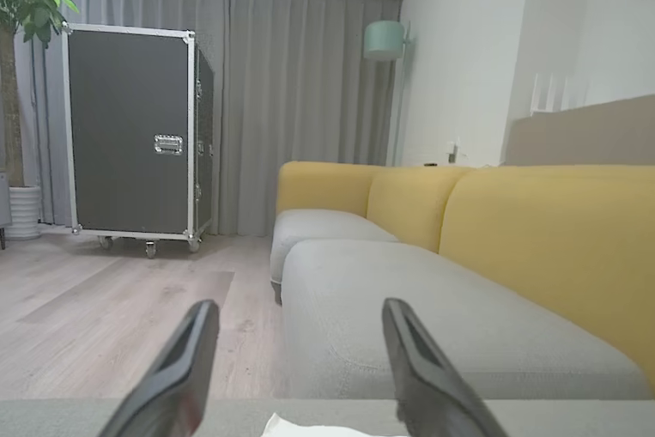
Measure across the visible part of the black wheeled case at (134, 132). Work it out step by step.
Real size ≈ 117.4 cm
Endpoints: (133, 237), (137, 27)
Size in pixels = √((137 − 133)² + (237 − 27)²) = 210 px
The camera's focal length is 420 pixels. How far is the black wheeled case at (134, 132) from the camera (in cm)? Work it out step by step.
Depth = focal length × real size / size in pixels = 420 × 117.4 / 210 = 234.8 cm
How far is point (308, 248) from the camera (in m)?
1.456
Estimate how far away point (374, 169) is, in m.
2.836
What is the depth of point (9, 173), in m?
2.824
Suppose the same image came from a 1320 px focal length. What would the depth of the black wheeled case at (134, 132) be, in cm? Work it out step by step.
Depth = focal length × real size / size in pixels = 1320 × 117.4 / 210 = 737.9 cm
